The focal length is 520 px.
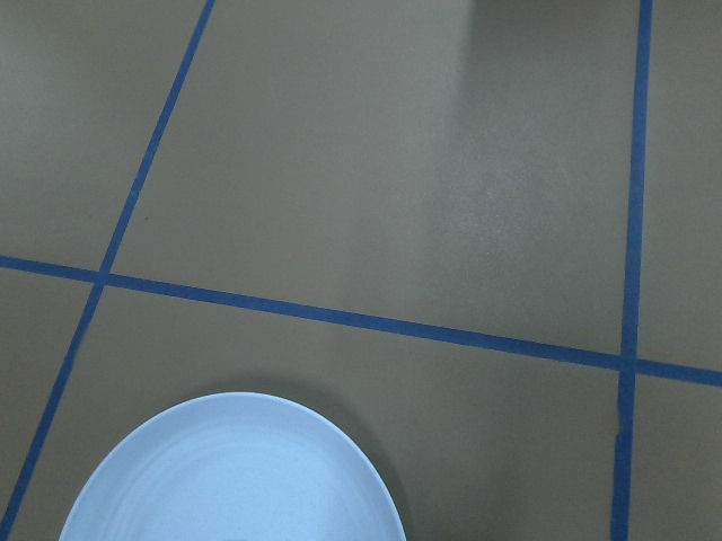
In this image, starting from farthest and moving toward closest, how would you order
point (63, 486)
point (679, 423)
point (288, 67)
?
point (288, 67) → point (63, 486) → point (679, 423)

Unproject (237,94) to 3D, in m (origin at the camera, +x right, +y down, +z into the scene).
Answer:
(-0.112, -0.157, 0.469)

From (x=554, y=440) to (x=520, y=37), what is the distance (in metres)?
0.325

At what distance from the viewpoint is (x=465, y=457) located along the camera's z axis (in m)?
0.341

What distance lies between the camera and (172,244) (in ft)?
1.400

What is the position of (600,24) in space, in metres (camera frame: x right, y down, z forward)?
(0.200, -0.205, 0.436)

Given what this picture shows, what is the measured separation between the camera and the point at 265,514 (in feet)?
1.128

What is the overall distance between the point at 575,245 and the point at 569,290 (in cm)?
3.5

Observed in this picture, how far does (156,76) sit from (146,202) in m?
0.134

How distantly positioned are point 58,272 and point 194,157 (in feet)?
0.485

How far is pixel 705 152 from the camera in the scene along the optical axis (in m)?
0.385

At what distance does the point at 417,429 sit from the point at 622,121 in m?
0.282

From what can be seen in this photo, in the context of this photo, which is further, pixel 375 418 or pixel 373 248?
pixel 373 248

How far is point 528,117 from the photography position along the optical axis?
416 millimetres

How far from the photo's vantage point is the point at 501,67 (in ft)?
1.431

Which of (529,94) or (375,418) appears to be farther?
(529,94)

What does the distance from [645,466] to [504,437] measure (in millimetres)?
86

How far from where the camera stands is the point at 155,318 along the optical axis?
406mm

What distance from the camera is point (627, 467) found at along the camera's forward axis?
0.325m

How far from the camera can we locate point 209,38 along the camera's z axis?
0.496 m

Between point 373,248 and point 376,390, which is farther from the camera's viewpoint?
point 373,248

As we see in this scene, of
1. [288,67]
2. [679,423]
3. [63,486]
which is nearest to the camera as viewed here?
[679,423]

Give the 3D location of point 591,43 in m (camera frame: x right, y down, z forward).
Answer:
(0.190, -0.187, 0.431)
